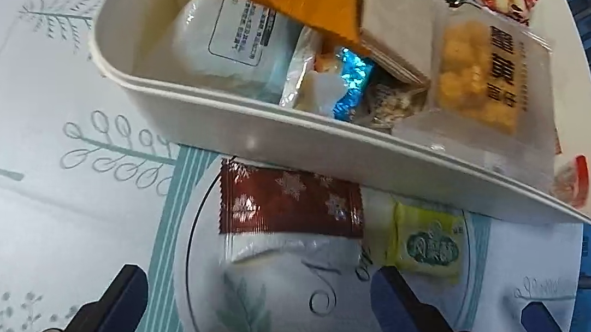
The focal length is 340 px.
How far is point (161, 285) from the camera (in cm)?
17.5
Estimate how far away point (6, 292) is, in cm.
15.6
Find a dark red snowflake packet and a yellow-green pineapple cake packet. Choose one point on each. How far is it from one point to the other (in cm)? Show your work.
Dark red snowflake packet: at (290, 202), depth ~ 18.4 cm
Yellow-green pineapple cake packet: at (425, 246), depth ~ 20.0 cm
Gap in the image plane ~ 9.8 cm
Depth gap = 20.0 - 18.4 = 1.6 cm
Distance = sqrt(gap in the image plane**2 + depth gap**2) = sqrt(9.8**2 + 1.6**2) = 9.9 cm
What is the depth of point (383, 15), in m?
0.150
